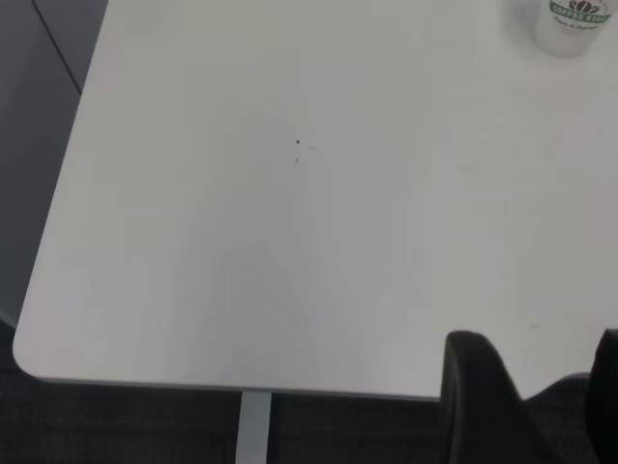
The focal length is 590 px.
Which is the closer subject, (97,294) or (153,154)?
(97,294)

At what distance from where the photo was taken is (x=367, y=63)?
24.04 inches

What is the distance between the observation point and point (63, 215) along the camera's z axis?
0.534m

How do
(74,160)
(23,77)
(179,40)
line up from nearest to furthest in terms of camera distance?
(74,160), (179,40), (23,77)

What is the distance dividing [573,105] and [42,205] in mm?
884

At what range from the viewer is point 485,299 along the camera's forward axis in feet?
1.627

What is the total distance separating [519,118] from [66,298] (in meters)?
0.446

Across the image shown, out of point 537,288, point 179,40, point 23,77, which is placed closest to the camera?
point 537,288

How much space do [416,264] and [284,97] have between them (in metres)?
0.218

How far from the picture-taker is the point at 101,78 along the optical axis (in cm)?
60.3

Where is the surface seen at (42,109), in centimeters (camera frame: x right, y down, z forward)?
(-46.3, -21.9, 101.1)

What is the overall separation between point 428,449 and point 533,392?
0.846m

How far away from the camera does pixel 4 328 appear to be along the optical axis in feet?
4.527

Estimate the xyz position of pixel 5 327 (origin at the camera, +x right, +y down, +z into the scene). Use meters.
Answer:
(-0.716, 0.204, 1.379)

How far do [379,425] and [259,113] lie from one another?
0.877 m

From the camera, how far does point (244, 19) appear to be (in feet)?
2.094

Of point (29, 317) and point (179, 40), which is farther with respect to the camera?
point (179, 40)

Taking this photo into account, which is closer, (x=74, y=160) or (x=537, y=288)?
(x=537, y=288)

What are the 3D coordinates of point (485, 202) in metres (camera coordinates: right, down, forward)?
(0.153, -0.033, 0.537)

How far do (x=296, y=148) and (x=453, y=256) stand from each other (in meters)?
0.179

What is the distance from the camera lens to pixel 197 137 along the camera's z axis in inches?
22.47

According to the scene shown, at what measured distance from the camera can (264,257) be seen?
0.514 metres

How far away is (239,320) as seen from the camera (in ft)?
1.604
